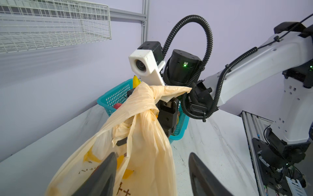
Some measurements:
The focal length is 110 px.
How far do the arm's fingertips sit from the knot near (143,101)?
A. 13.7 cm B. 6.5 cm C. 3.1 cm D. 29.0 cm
B.
